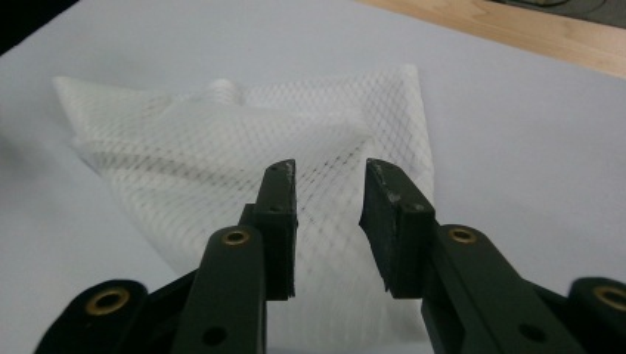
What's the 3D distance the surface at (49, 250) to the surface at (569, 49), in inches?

16.9 in

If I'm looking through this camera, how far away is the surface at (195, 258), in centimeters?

20.1 cm

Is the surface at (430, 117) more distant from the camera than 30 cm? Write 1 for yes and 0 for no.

0

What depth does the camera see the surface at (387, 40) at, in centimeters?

28.8 cm

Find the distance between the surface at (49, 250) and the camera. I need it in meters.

0.239 m

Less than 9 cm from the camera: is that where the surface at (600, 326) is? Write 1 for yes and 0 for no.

1

